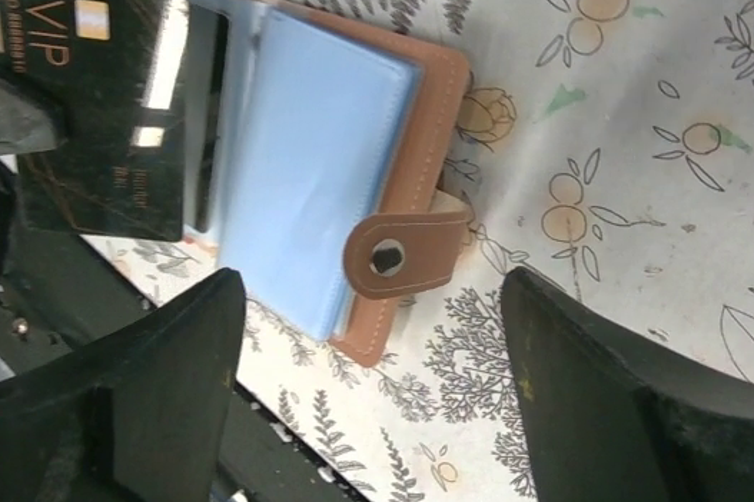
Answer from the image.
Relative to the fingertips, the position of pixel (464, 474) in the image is lower.
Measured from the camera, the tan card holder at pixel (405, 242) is 16 cm away.
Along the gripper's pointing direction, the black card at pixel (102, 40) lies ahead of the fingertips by 7 cm.
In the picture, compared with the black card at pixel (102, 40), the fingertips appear lower.
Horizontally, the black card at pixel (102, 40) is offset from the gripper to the left.
